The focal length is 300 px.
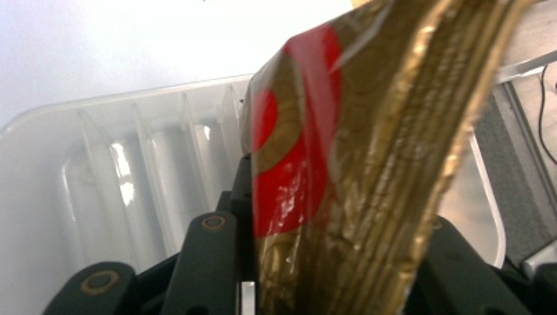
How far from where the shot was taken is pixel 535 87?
4.456 ft

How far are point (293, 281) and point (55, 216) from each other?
0.177 metres

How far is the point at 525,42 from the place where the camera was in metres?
1.342

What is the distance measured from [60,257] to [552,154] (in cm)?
178.5

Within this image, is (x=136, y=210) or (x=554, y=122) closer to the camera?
(x=136, y=210)

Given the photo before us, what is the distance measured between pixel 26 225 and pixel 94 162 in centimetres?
5.1

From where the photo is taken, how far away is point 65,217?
0.592 ft

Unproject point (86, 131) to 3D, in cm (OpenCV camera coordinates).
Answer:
(-10.8, -1.4, 16.7)

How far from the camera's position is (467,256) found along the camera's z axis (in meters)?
0.069

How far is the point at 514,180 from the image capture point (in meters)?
1.249

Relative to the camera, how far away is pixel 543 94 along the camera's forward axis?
53.98 inches

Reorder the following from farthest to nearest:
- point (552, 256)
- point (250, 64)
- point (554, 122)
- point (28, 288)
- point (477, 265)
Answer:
point (554, 122), point (552, 256), point (250, 64), point (28, 288), point (477, 265)

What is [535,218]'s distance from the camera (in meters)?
1.259

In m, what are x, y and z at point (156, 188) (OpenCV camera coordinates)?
(-0.079, 0.020, 0.195)

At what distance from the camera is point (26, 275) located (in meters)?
0.171

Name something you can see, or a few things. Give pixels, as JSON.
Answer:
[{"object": "clear plastic bin", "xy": [122, 172]}]

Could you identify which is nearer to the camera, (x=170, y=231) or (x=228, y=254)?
(x=228, y=254)
